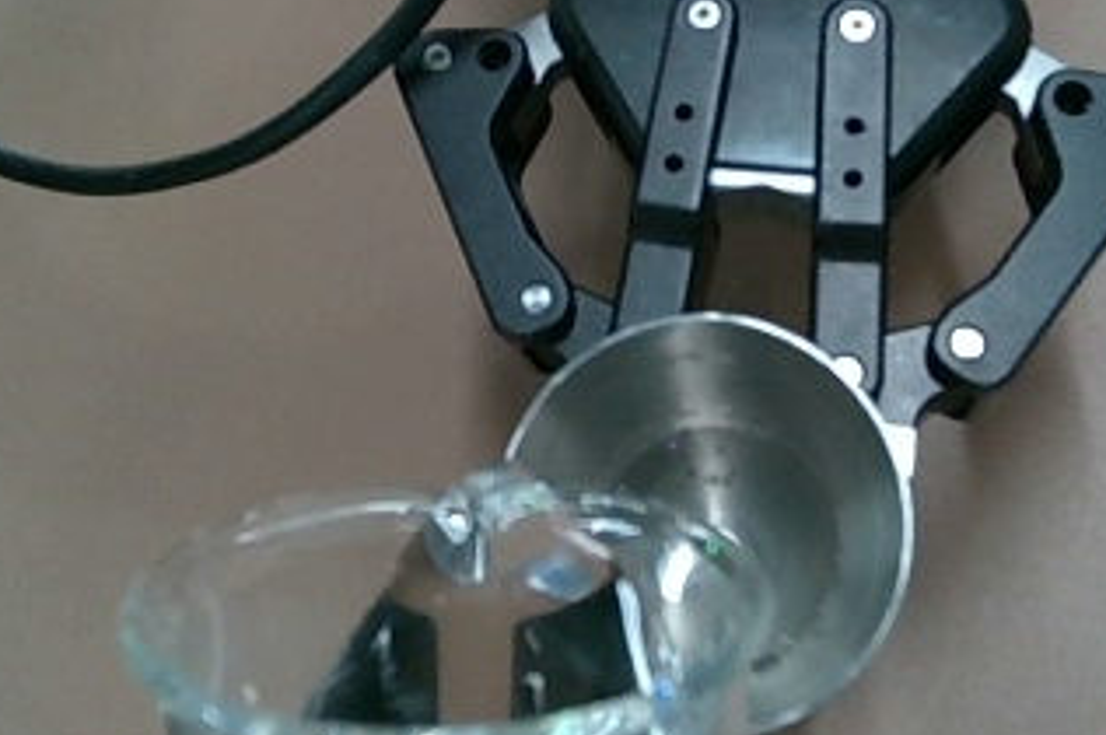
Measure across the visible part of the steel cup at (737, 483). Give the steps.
Actual size ≈ 5.3 cm
Opposite edges: (606, 337), (880, 642)
Size in the image = √((880 - 606)² + (642 - 337)²) = 410 px
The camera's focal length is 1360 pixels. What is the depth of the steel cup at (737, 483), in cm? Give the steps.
Distance from the camera = focal length · actual size / size in the image = 1360 · 5.3 / 410 = 17.6 cm
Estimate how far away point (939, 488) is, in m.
0.290
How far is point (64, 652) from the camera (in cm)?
32.4
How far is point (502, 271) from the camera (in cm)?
21.4
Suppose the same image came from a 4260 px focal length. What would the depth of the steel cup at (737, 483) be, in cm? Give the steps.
Distance from the camera = focal length · actual size / size in the image = 4260 · 5.3 / 410 = 55.1 cm
